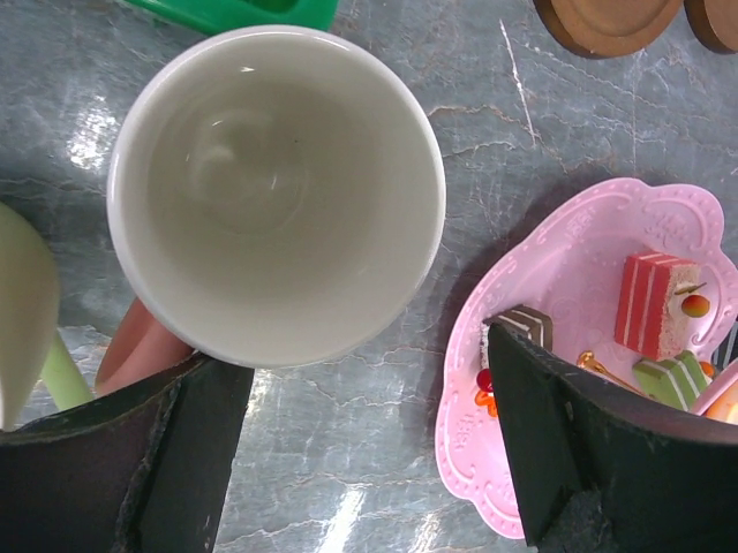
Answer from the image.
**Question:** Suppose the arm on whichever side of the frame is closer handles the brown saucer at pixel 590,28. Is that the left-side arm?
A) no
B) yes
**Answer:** A

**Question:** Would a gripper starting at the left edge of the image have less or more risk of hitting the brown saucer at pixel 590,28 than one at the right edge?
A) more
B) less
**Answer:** B

